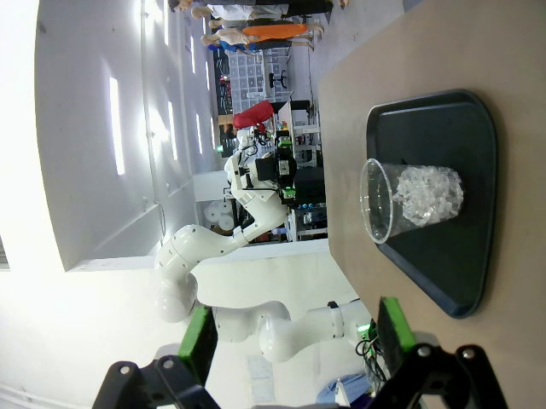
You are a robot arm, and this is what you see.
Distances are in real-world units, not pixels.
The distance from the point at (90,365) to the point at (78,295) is 0.70 m.
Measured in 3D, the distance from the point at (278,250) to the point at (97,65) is 2.45 m.
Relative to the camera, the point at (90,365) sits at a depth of 2.04 m.
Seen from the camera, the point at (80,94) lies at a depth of 2.13 m.
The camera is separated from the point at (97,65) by 2.37 m.
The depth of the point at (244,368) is 2.14 m.
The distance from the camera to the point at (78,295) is 1.91 m.
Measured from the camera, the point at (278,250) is 2.05 m away.
